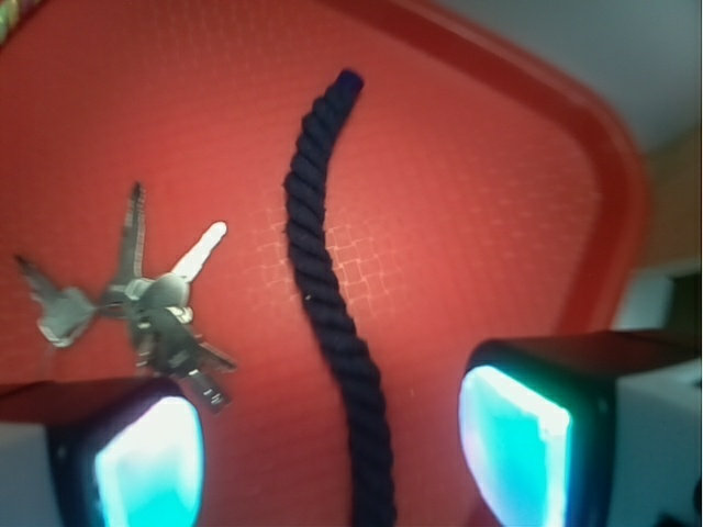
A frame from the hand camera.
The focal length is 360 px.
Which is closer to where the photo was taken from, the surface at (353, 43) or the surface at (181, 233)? the surface at (181, 233)
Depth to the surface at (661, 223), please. 16.6 centimetres
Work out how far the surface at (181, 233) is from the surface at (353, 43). 13.4 centimetres
